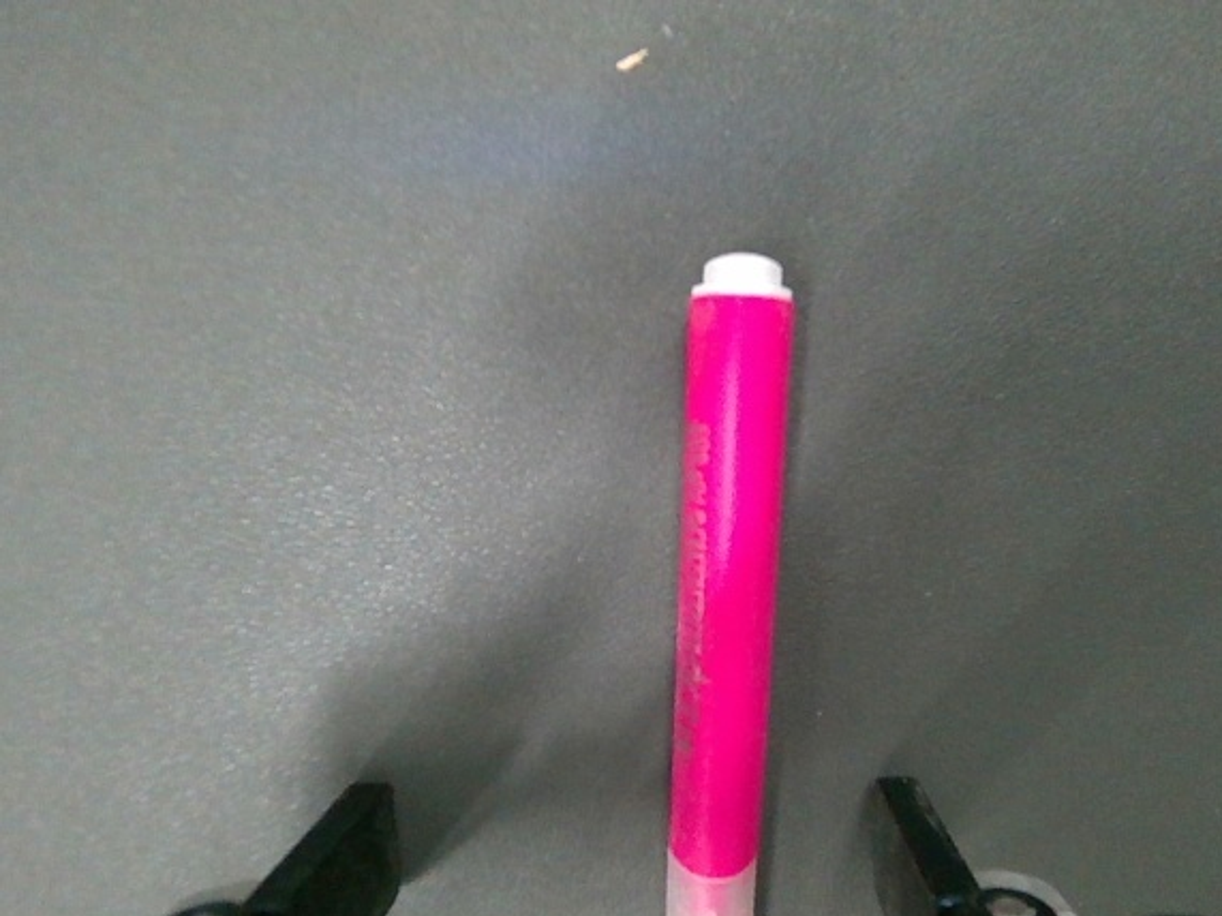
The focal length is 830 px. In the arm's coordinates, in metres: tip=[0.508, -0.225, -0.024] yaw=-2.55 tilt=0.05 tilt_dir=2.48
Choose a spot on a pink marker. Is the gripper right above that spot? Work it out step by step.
Pink marker: at (728, 602)
Going straight down, the gripper lands at: (639, 836)
Gap right in the image ~ 0.016 m
Gap up in the image ~ 0.054 m
Image right, in the arm's axes = (cos(yaw), sin(yaw)) = (cos(-2.55), sin(-2.55)) = (-0.830, -0.558)
Image up, in the arm's axes = (-sin(yaw), cos(yaw)) = (0.558, -0.830)
Move = gap right * image right + gap up * image up = 0.016 * (-0.830, -0.558) + 0.054 * (0.558, -0.830) = (0.017, -0.054) m
Target = tip + move = (0.508, -0.225) + (0.017, -0.054) = (0.525, -0.279) m
Length of the move = sqrt(0.017**2 + (-0.054)**2) = 0.057 m
Lined up (within 0.02 m)? 0.057 >= 0.02, so no
